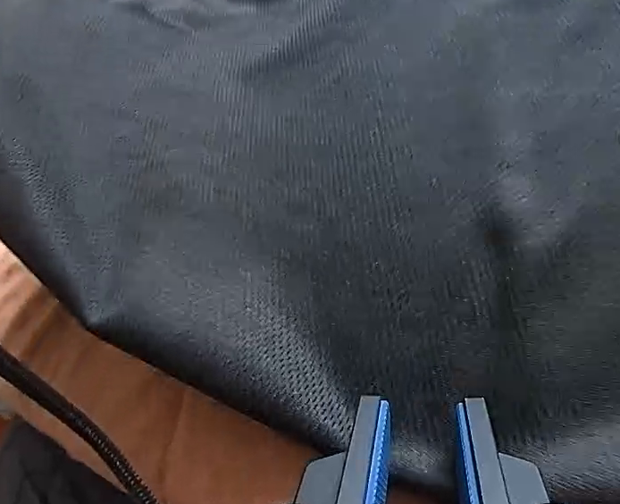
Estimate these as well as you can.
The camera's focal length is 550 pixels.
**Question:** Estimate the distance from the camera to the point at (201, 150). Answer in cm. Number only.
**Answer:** 18.0

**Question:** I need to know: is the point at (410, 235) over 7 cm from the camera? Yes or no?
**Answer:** yes

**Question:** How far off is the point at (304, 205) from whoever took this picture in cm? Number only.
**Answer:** 15.9

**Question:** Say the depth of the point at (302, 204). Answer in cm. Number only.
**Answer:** 15.9

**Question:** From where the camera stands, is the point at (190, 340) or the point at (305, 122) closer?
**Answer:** point at (190, 340)

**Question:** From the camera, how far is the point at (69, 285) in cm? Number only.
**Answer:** 15.8

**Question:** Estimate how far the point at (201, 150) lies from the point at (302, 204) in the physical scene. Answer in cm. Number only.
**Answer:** 4.4

